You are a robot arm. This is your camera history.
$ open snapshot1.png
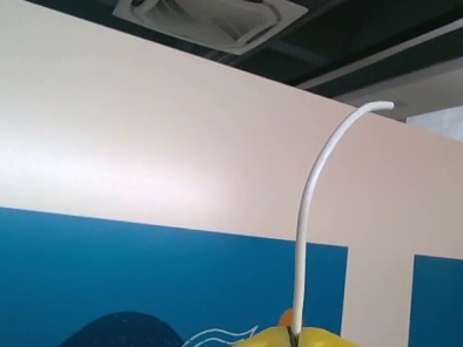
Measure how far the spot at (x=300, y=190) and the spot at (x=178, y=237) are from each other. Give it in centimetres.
16.2 cm.
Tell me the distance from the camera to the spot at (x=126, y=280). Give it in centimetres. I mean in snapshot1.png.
46.0 cm.
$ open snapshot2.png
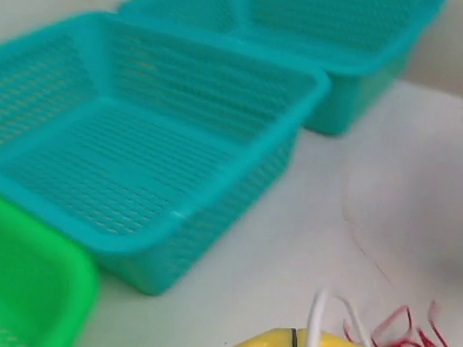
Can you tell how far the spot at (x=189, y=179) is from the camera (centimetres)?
47.8 cm.
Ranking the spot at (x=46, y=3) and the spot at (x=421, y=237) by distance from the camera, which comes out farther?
The spot at (x=46, y=3).
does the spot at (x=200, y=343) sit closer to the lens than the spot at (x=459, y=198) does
Yes.
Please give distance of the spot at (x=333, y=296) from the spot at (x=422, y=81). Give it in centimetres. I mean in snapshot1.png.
53.1 cm.
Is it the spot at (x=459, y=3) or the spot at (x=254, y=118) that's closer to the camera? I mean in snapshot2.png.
The spot at (x=254, y=118).
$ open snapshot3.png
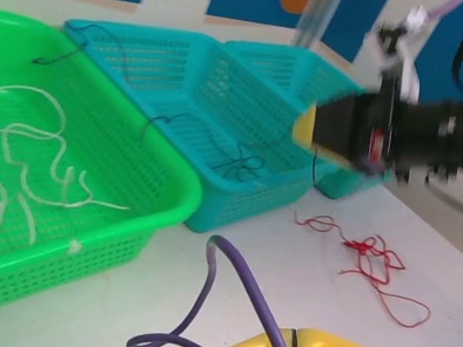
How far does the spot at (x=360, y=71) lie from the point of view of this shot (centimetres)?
91.3 cm.
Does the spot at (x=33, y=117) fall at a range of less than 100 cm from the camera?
Yes.
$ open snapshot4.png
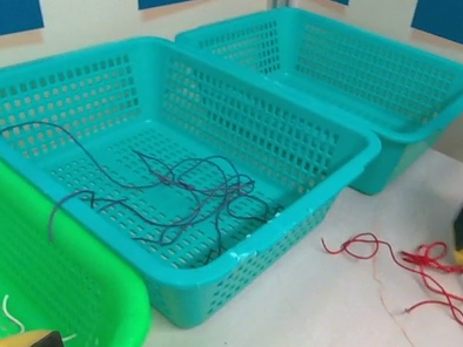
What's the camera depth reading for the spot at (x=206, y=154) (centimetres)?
56.7 cm.
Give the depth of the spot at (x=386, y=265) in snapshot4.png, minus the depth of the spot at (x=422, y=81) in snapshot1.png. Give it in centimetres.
-45.4 cm.
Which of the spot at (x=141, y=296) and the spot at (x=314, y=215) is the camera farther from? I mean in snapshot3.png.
The spot at (x=314, y=215).
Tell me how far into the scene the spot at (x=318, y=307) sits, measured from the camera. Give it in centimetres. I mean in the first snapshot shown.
55.6 cm.
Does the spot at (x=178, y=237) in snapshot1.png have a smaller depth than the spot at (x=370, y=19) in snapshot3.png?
Yes.
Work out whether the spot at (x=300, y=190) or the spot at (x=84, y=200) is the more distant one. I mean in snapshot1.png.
The spot at (x=300, y=190).
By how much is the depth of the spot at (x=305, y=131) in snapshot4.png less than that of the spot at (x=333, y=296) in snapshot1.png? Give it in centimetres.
9.3 cm.
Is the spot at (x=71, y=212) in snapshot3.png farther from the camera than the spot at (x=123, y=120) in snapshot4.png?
No.
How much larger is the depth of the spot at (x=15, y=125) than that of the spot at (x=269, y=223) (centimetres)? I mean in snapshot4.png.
18.2 cm.
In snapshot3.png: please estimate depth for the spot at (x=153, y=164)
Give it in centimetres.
48.2 cm.
